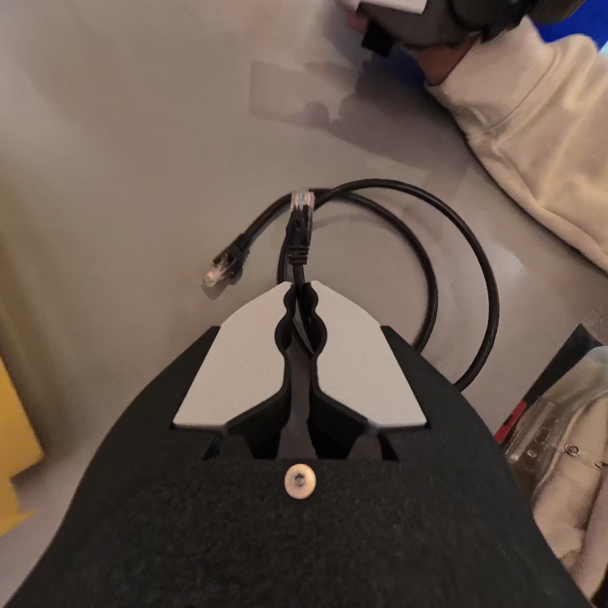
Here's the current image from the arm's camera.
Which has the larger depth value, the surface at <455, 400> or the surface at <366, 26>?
The surface at <366, 26>.
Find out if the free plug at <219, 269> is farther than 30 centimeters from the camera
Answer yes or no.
No.
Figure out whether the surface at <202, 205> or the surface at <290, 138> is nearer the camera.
The surface at <202, 205>.
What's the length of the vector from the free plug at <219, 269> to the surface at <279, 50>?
Roughly 21.3 centimeters.
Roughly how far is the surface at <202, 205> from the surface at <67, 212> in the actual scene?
Roughly 7.8 centimeters.
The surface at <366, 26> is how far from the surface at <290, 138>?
Roughly 8.9 centimeters.
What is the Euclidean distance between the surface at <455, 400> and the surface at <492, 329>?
Roughly 14.2 centimeters.
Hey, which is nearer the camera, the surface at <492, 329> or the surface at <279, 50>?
The surface at <492, 329>.
